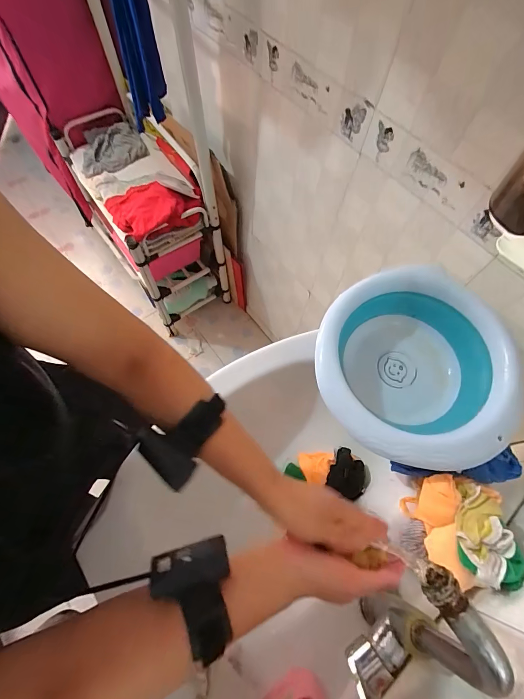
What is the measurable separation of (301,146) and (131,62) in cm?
41.5

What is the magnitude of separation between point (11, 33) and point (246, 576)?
138.6 centimetres

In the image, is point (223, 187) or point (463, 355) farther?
point (223, 187)

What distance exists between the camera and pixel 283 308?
3.868ft

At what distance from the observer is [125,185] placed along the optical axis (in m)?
1.046

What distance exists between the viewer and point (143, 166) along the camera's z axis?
112.2cm

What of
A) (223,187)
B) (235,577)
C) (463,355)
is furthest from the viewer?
(223,187)

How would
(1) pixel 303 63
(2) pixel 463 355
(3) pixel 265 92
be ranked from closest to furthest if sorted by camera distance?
1. (2) pixel 463 355
2. (1) pixel 303 63
3. (3) pixel 265 92

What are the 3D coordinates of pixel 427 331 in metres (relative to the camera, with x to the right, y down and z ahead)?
(0.303, -0.033, 0.579)

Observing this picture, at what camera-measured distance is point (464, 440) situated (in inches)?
17.12

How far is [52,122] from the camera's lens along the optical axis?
3.424 feet

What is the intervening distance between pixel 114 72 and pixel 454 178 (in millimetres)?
1145

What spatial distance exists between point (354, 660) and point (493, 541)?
0.210m

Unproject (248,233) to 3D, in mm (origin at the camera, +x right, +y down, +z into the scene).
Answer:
(-46, -392, 1066)

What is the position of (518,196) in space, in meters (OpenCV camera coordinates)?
(0.258, -0.153, 0.319)

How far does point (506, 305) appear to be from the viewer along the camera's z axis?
1.699 ft

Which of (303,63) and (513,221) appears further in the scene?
(303,63)

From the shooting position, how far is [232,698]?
1.219 ft

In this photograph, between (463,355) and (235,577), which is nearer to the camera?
(235,577)

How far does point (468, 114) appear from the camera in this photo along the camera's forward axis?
17.45 inches

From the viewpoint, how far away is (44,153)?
3.826ft

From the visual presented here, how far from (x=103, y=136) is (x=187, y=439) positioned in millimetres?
1206

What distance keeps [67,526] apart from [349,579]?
37.6 cm
